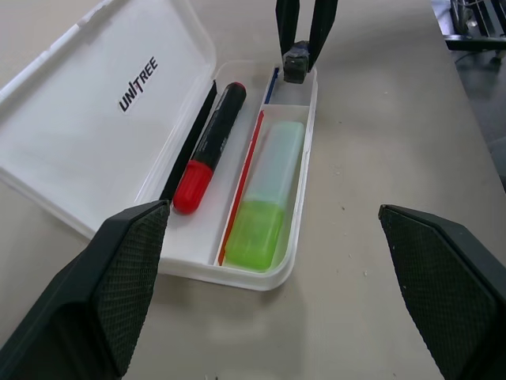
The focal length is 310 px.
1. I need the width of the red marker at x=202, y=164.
1.7cm
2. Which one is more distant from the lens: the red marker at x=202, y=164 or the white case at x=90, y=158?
The red marker
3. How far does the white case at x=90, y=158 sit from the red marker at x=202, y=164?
7.1cm
